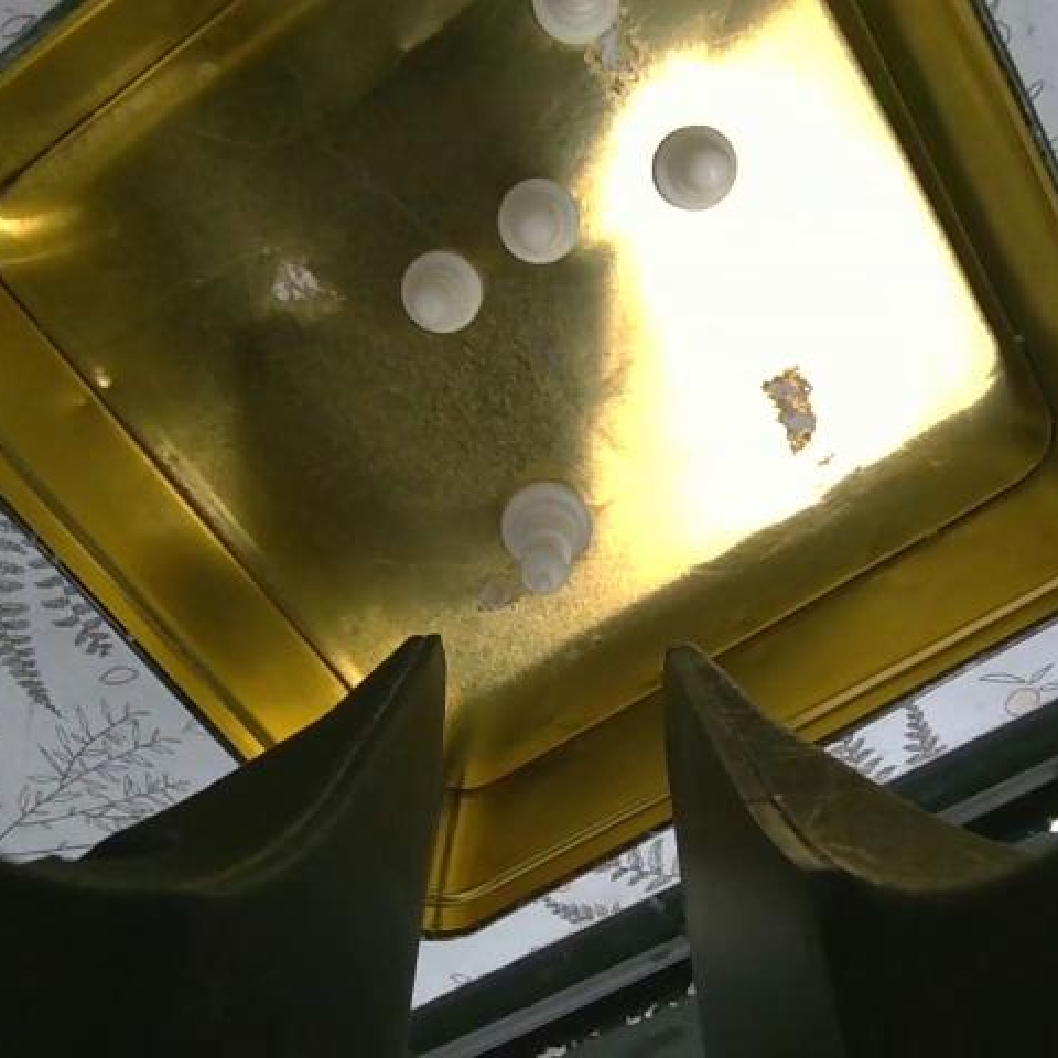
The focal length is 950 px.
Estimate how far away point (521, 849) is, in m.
0.206
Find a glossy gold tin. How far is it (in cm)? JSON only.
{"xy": [810, 369], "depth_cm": 20.2}
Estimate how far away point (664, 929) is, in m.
0.262
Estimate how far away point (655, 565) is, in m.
0.218
